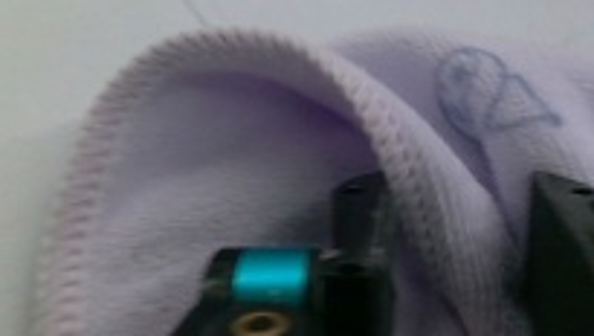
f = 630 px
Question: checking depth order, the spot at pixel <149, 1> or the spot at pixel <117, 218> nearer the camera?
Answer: The spot at pixel <117, 218>

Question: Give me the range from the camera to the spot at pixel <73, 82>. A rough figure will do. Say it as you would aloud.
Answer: Thirteen centimetres

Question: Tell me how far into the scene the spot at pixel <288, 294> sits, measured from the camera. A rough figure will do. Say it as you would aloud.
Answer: Eight centimetres

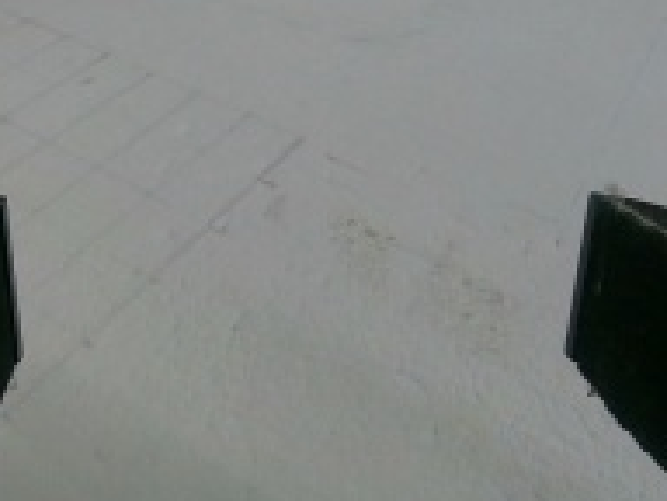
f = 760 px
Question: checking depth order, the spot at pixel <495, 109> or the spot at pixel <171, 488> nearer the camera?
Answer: The spot at pixel <171, 488>

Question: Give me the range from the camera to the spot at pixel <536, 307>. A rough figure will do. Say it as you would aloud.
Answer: Nineteen centimetres

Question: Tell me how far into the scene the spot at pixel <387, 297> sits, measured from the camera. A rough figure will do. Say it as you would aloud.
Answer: Nineteen centimetres

